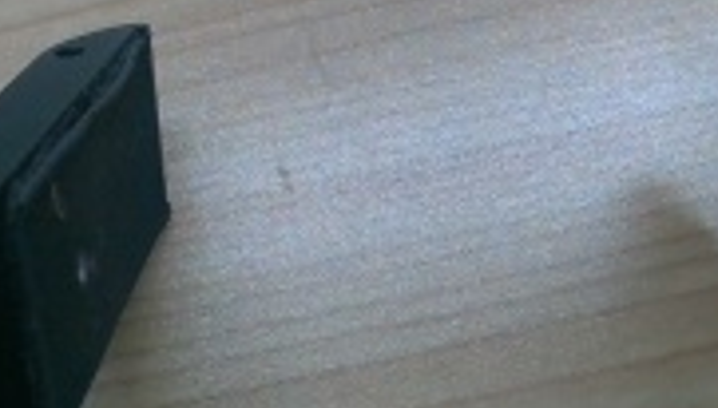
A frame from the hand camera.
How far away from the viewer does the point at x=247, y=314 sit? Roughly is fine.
0.11 metres
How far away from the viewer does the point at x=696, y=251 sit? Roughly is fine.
0.11 metres
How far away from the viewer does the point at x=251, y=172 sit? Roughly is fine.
0.11 metres
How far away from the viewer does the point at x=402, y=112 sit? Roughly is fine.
0.11 metres
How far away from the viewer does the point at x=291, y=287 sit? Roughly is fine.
0.11 metres
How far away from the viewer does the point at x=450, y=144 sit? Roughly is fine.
0.11 metres
